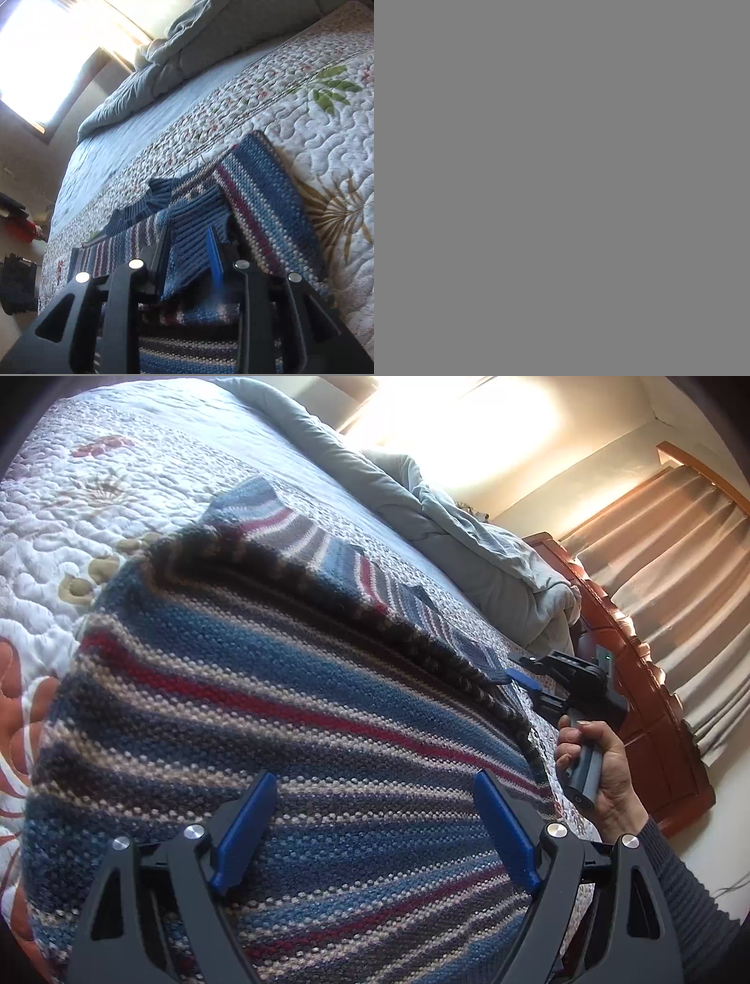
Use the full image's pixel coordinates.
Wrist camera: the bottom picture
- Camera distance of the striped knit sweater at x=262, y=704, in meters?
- 0.126 m
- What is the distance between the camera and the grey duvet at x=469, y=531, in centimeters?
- 74.9 cm
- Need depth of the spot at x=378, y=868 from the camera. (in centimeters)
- 12.1 cm
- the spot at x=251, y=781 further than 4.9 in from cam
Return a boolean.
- false
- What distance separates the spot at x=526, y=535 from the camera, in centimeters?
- 156.8 cm
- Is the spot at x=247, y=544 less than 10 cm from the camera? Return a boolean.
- false
